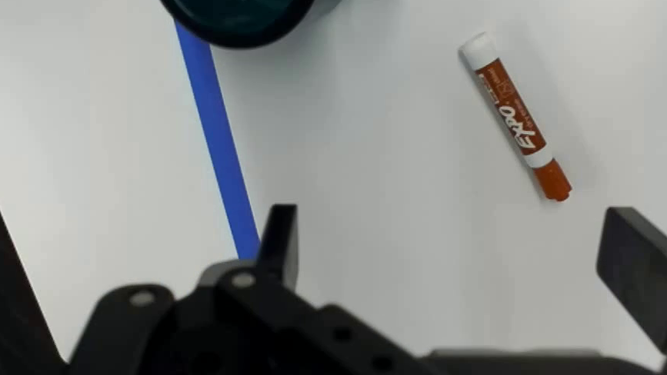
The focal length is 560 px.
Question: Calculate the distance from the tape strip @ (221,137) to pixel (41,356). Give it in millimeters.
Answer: 1792

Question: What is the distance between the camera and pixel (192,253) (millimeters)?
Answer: 487

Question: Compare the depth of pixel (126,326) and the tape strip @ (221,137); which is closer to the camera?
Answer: pixel (126,326)

